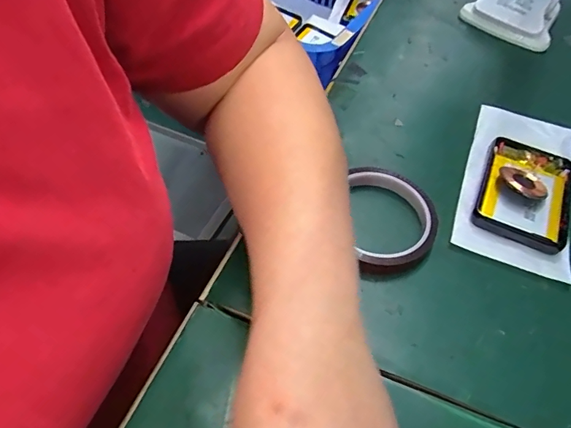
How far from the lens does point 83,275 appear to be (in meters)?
0.185

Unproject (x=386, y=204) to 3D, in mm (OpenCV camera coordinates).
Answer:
(83, -8, 361)

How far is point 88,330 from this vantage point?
19.6 centimetres

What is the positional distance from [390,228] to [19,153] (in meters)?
0.267

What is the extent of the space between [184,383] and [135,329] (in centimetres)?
5.9

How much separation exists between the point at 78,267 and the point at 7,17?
3.59 inches

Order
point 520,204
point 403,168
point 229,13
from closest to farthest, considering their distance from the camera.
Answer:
point 229,13
point 520,204
point 403,168

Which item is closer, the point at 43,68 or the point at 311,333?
the point at 43,68

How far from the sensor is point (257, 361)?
20.0 centimetres

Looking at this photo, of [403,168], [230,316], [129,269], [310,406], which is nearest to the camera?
[310,406]

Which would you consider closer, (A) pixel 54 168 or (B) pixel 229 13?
(A) pixel 54 168

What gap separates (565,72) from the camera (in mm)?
495

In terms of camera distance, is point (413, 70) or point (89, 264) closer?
point (89, 264)

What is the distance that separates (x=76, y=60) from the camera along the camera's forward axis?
17.2cm

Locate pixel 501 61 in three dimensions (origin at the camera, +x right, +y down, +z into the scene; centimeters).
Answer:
(25.3, -17.8, 51.0)

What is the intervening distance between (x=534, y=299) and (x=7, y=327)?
12.39 inches

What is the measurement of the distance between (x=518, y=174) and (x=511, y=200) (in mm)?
31

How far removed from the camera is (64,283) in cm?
18.0

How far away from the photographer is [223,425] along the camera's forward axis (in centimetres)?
25.5

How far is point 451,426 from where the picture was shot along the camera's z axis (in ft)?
0.842

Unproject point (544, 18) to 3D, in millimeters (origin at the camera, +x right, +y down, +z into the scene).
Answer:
(312, -236, 523)

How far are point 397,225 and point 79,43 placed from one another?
258mm

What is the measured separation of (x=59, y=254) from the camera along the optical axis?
0.176 m
